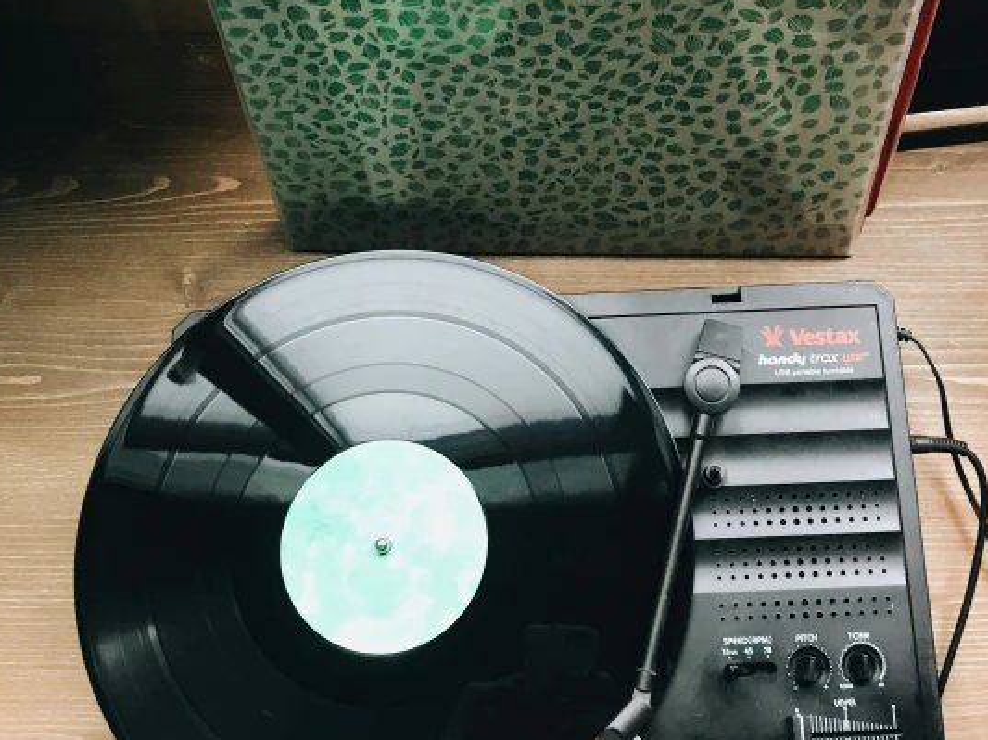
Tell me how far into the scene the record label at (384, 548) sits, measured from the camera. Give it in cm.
It's 83.7 centimeters away.
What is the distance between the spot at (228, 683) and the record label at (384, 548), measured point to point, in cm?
About 8.9 centimeters, straight-line.
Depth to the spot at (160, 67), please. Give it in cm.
About 106.1 centimeters.
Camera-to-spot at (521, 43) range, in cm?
85.5 centimeters.
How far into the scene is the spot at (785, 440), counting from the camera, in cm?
Roughly 87.1 centimeters from the viewpoint.
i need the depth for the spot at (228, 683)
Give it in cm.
It's 80.6 centimeters away.
